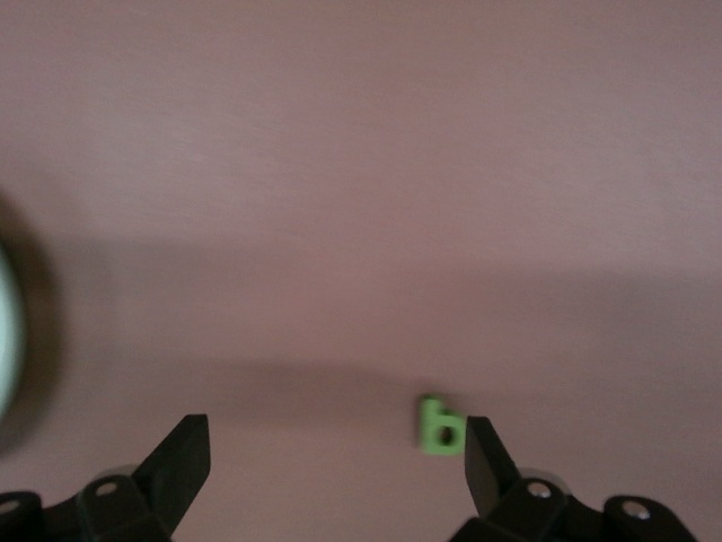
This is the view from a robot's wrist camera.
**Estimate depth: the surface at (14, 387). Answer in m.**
Close to 0.248 meters.

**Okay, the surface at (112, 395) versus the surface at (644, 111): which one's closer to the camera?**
The surface at (644, 111) is in front.

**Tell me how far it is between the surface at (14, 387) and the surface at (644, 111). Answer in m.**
Roughly 0.373 meters.

